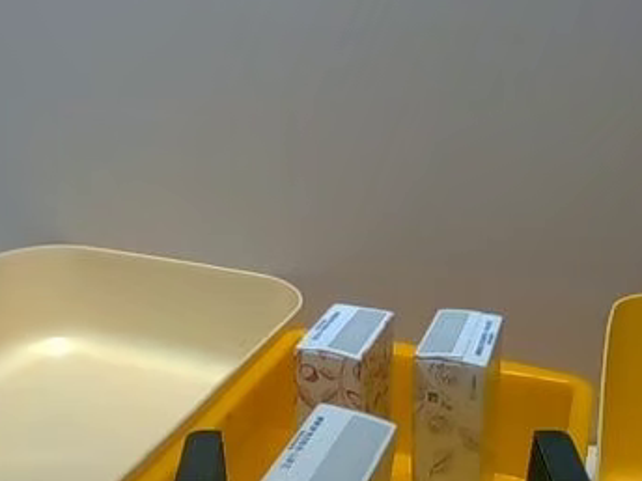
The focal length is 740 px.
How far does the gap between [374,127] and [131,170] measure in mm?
186

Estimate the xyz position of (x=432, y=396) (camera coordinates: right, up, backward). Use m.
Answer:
(0.053, -0.075, -0.347)

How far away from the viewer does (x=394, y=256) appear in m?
0.477

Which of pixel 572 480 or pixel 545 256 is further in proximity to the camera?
pixel 545 256

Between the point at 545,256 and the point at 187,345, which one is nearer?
the point at 545,256

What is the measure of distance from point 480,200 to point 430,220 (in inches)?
1.35

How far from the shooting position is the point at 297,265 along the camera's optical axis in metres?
0.506

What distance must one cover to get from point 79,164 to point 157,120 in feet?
0.262

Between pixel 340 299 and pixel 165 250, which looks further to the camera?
pixel 165 250

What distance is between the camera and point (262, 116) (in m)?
0.484

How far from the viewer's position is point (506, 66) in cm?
41.9

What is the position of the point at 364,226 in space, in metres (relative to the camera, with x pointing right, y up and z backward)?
(0.028, 0.008, -0.479)

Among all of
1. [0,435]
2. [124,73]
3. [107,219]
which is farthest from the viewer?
[107,219]

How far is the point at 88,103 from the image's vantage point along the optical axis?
20.92 inches

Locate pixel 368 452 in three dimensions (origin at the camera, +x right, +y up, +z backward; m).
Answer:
(0.018, -0.079, -0.268)

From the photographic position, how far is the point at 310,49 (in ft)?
1.506

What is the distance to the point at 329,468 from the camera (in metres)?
0.256

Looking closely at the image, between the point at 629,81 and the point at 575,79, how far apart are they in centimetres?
2.8

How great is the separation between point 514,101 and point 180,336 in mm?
287

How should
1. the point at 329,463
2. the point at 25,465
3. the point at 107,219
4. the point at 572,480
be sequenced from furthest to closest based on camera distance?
the point at 107,219 > the point at 25,465 > the point at 329,463 > the point at 572,480

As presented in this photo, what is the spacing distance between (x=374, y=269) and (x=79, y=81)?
0.246 meters

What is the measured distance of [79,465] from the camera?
16.87 inches

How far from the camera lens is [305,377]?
35.6cm
